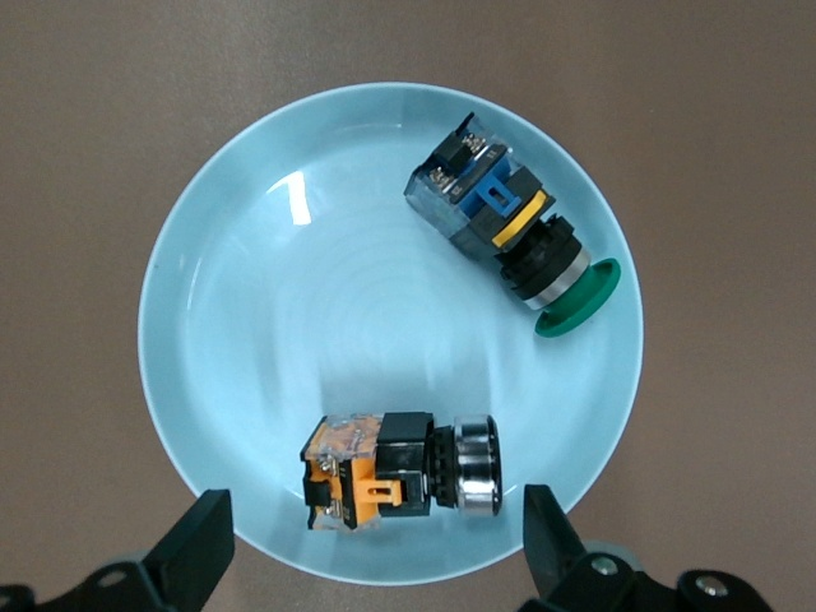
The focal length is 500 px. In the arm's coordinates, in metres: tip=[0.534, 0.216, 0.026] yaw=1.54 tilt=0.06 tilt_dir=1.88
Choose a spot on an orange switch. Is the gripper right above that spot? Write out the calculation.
Orange switch: pixel (383, 472)
Where the gripper would land: (380, 496)
Gap right in the image ~ 0.001 m
Gap up in the image ~ 0.008 m
Image right, in the arm's axes = (cos(yaw), sin(yaw)) = (cos(1.54), sin(1.54)) = (0.031, 1.000)
Image up, in the arm's axes = (-sin(yaw), cos(yaw)) = (-1.000, 0.031)
Move = gap right * image right + gap up * image up = 0.001 * (0.031, 1.000) + 0.008 * (-1.000, 0.031) = (-0.008, 0.001) m
Goal = tip + move = (0.534, 0.216) + (-0.008, 0.001) = (0.526, 0.217) m
Length of the move = sqrt((-0.008)**2 + 0.001**2) = 0.008 m
Lined up (within 0.02 m)? 0.008 < 0.02, so yes
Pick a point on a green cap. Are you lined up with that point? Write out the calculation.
Green cap: pixel (580, 300)
Where the gripper would land: (380, 496)
Gap right in the image ~ 0.071 m
Gap up in the image ~ 0.064 m
Image right, in the arm's axes = (cos(yaw), sin(yaw)) = (cos(1.54), sin(1.54)) = (0.031, 1.000)
Image up, in the arm's axes = (-sin(yaw), cos(yaw)) = (-1.000, 0.031)
Move = gap right * image right + gap up * image up = 0.071 * (0.031, 1.000) + 0.064 * (-1.000, 0.031) = (-0.062, 0.073) m
Goal = tip + move = (0.534, 0.216) + (-0.062, 0.073) = (0.472, 0.289) m
Length of the move = sqrt((-0.062)**2 + 0.073**2) = 0.096 m
Lined up (within 0.02 m)? 0.096 >= 0.02, so no
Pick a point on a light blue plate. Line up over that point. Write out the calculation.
Light blue plate: pixel (282, 319)
Where the gripper would land: (380, 496)
Gap right in the image ~ -0.038 m
Gap up in the image ~ 0.058 m
Image right, in the arm's axes = (cos(yaw), sin(yaw)) = (cos(1.54), sin(1.54)) = (0.031, 1.000)
Image up, in the arm's axes = (-sin(yaw), cos(yaw)) = (-1.000, 0.031)
Move = gap right * image right + gap up * image up = -0.038 * (0.031, 1.000) + 0.058 * (-1.000, 0.031) = (-0.059, -0.036) m
Goal = tip + move = (0.534, 0.216) + (-0.059, -0.036) = (0.475, 0.180) m
Length of the move = sqrt((-0.059)**2 + (-0.036)**2) = 0.069 m
Lined up before the move (within 0.02 m)? 0.069 >= 0.02, so no
